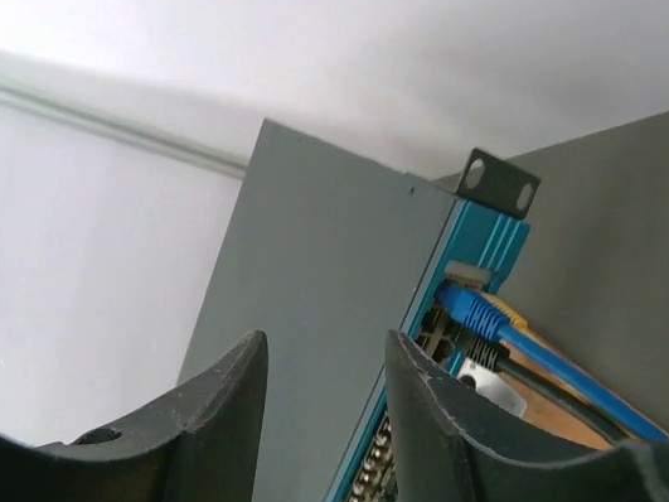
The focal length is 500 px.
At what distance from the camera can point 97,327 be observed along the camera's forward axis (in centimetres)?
75.6

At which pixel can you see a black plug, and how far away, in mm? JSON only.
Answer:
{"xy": [479, 351], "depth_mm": 203}

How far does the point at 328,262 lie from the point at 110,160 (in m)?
0.606

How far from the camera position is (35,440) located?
715 millimetres

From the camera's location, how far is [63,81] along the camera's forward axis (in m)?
0.657

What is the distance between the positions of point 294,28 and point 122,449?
1.461 feet

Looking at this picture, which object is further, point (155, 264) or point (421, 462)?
point (155, 264)

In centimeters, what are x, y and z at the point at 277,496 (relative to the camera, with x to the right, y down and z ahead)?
(-3.2, 13.8, 27.1)

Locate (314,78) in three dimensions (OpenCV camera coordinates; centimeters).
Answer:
(-2.1, -18.2, 53.0)

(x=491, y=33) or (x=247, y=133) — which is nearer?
(x=491, y=33)

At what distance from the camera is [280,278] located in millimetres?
338

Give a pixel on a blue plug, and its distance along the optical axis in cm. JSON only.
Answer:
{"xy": [469, 308], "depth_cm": 20.0}

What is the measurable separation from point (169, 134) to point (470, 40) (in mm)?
521

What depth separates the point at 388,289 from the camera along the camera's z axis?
23.0 cm

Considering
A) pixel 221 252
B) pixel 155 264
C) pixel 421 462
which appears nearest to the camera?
pixel 421 462

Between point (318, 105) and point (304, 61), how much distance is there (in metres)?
0.092

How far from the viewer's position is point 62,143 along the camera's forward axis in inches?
28.89

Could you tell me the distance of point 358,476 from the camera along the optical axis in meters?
0.228

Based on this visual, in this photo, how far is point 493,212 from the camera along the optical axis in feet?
0.686
